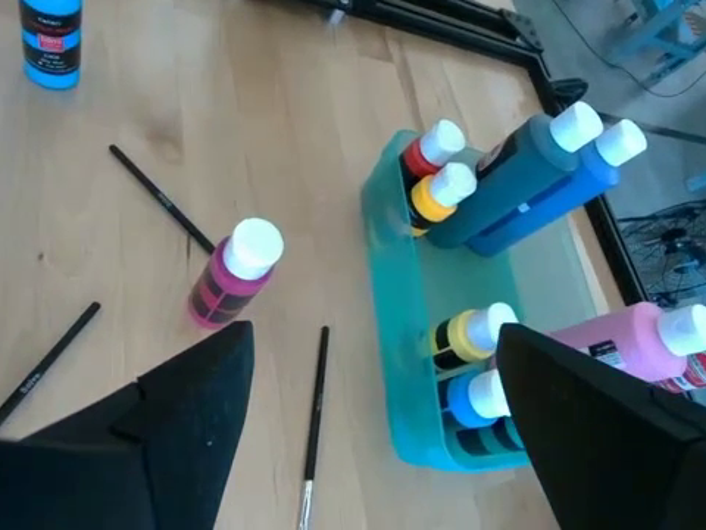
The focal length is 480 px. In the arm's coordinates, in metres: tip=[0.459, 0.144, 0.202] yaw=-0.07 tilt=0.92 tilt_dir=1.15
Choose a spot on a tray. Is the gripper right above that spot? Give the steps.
Tray: at (400, 361)
Where the gripper would land: (202, 447)
Error right in the picture: about 0.124 m
Error up in the picture: about 0.062 m
Picture right, in the arm's axes = (cos(yaw), sin(yaw)) = (cos(-0.07), sin(-0.07)) = (0.998, -0.070)
Picture up, in the arm's axes = (-sin(yaw), cos(yaw)) = (0.070, 0.998)
Move = error right * picture right + error up * picture up = 0.124 * (0.998, -0.070) + 0.062 * (0.070, 0.998) = (0.128, 0.053) m
Goal = tip + move = (0.459, 0.144) + (0.128, 0.053) = (0.587, 0.197) m
Length of the move = sqrt(0.128^2 + 0.053^2) = 0.139 m
Lined up (within 0.02 m)? 0.139 >= 0.02, so no
